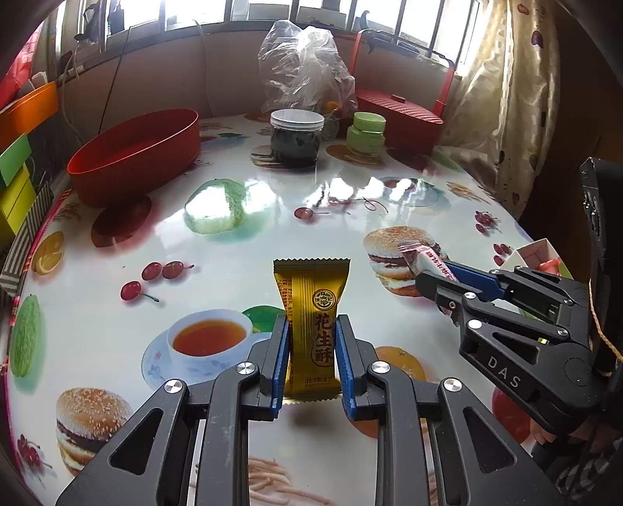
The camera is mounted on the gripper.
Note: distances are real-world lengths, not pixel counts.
Distance between point (269, 437) and point (444, 339) please
Answer:
Approx. 14.5 centimeters.
What's the z-distance of point (444, 339) from the camera?
Answer:
Approx. 16.1 centimeters.
Does the camera see point (418, 84) at a greater distance than point (196, 351)?
Answer:
Yep.
is point (430, 156) closer than 89 centimeters to the camera
Answer:
Yep.
Along the viewing direction, how far away is point (269, 437)?
Answer:
Approx. 10.9 centimeters.
Which sits further from the lens, point (284, 350) or point (188, 255)?
Answer:
Point (188, 255).
